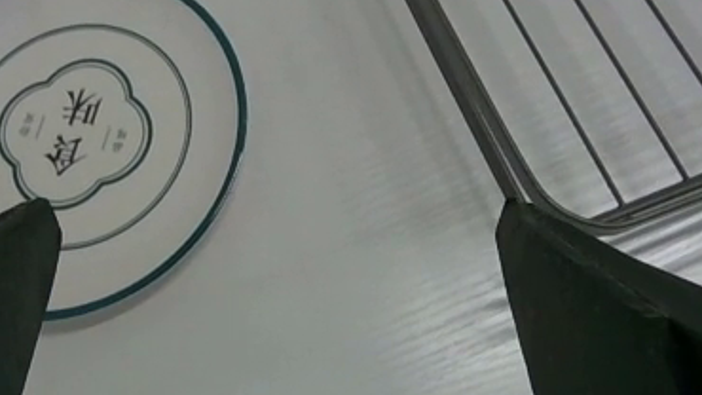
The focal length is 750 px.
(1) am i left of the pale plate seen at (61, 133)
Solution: No.
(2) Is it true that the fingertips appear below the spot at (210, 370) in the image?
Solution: No.
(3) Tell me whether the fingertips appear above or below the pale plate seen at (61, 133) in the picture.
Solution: Below.
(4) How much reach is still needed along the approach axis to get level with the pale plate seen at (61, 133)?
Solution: 0.15 m.
